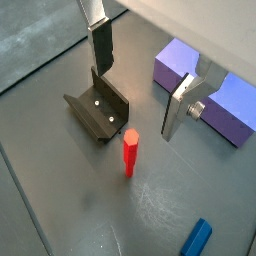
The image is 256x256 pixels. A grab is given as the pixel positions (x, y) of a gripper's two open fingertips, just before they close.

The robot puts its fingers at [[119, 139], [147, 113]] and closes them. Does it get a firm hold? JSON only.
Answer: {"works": false, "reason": "slips"}

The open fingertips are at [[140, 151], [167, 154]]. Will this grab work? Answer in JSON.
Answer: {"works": false, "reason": "finger_hits_object"}

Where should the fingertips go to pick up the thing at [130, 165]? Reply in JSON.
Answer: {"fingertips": [[116, 149], [144, 152]]}

